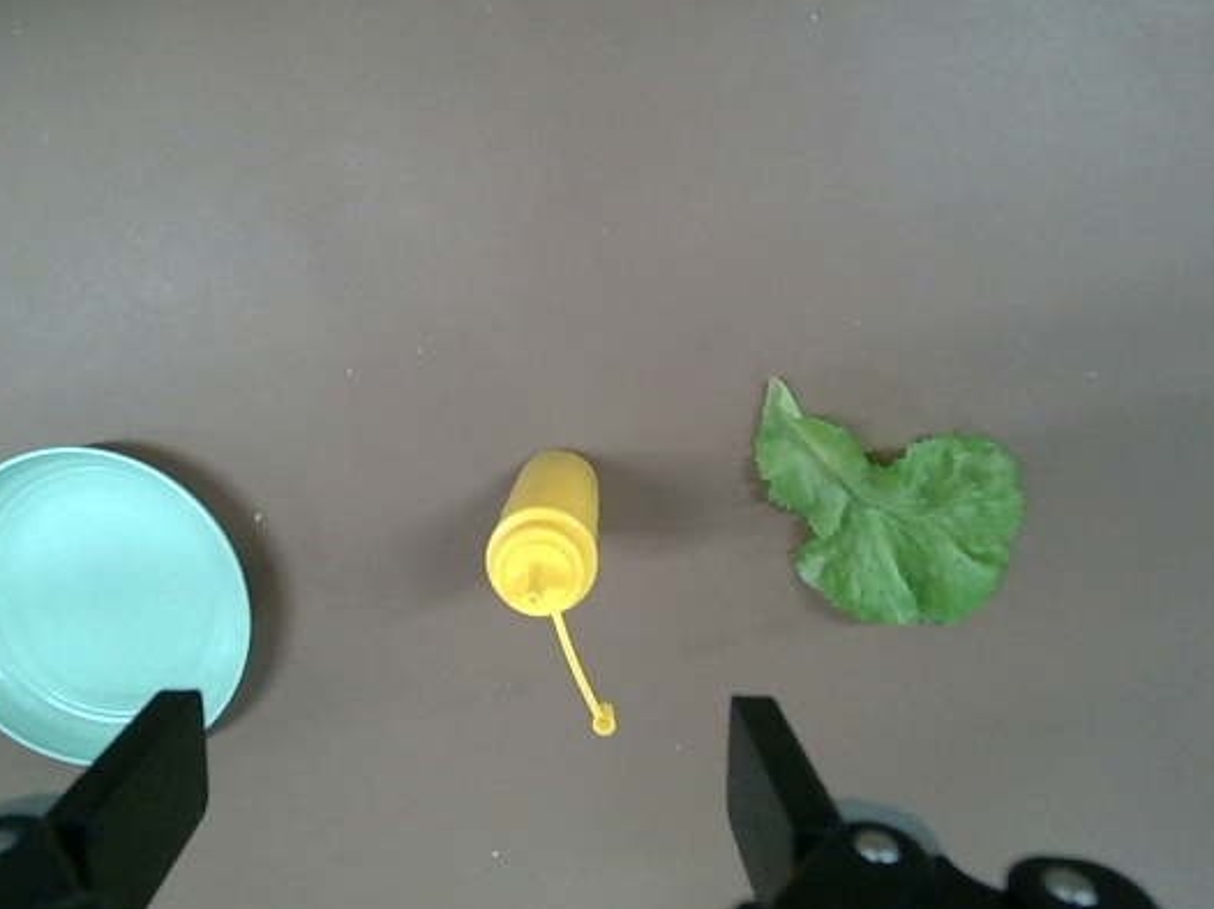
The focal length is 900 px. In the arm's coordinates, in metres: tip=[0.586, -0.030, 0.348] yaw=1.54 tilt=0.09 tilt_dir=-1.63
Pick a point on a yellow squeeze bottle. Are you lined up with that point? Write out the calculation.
Yellow squeeze bottle: pixel (543, 531)
Going straight down, the gripper lands at: (567, 426)
Error right in the picture: about -0.003 m
Error up in the picture: about -0.022 m
Picture right, in the arm's axes = (cos(yaw), sin(yaw)) = (cos(1.54), sin(1.54)) = (0.031, 1.000)
Picture up, in the arm's axes = (-sin(yaw), cos(yaw)) = (-1.000, 0.031)
Move = error right * picture right + error up * picture up = -0.003 * (0.031, 1.000) + (-0.022) * (-1.000, 0.031) = (0.022, -0.004) m
Target = tip + move = (0.586, -0.030) + (0.022, -0.004) = (0.608, -0.034) m
Length of the move = sqrt(0.022^2 + (-0.004)^2) = 0.022 m
Lined up (within 0.02 m)? 0.022 >= 0.02, so no
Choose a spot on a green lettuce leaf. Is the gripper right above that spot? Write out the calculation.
Green lettuce leaf: pixel (898, 527)
Going straight down, the gripper lands at: (567, 426)
Error right in the picture: about 0.184 m
Error up in the picture: about -0.056 m
Picture right, in the arm's axes = (cos(yaw), sin(yaw)) = (cos(1.54), sin(1.54)) = (0.031, 1.000)
Picture up, in the arm's axes = (-sin(yaw), cos(yaw)) = (-1.000, 0.031)
Move = error right * picture right + error up * picture up = 0.184 * (0.031, 1.000) + (-0.056) * (-1.000, 0.031) = (0.062, 0.182) m
Target = tip + move = (0.586, -0.030) + (0.062, 0.182) = (0.648, 0.152) m
Length of the move = sqrt(0.062^2 + 0.182^2) = 0.192 m
Lined up (within 0.02 m)? 0.192 >= 0.02, so no
